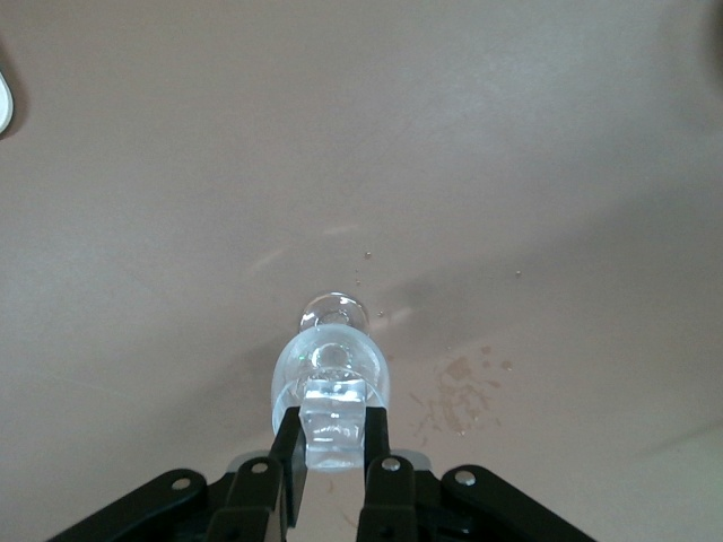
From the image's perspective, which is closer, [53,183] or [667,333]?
[53,183]

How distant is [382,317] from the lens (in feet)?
1.43

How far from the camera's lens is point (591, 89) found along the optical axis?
414mm

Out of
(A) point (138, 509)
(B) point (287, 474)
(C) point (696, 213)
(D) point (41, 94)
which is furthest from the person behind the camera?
(C) point (696, 213)

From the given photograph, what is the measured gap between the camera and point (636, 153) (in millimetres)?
424

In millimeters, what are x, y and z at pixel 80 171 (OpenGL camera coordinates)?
(-262, 94, -401)

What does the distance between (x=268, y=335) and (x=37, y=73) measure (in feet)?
1.03

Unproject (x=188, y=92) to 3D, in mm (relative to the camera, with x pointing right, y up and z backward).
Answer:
(-161, 165, -396)

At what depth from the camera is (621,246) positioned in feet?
1.43

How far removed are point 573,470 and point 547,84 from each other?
0.40 metres

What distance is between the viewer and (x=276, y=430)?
17.9 cm

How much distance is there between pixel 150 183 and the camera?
406 mm

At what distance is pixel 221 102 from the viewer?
0.40 metres

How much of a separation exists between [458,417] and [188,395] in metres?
0.28

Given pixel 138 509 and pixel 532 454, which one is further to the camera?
pixel 532 454

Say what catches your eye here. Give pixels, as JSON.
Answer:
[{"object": "clear ice cube", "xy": [333, 427]}, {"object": "glass", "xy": [332, 352]}]

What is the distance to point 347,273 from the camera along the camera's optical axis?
16.83 inches

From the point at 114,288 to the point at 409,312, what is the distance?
0.940 ft
